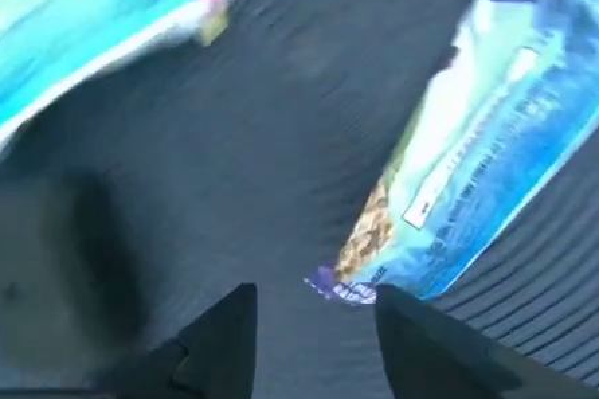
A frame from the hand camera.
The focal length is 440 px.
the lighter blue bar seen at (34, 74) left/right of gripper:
Left
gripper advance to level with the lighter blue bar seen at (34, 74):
2cm
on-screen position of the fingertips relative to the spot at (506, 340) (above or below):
Above
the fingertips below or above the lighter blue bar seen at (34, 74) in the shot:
Below
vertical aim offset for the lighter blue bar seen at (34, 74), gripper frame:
5cm up
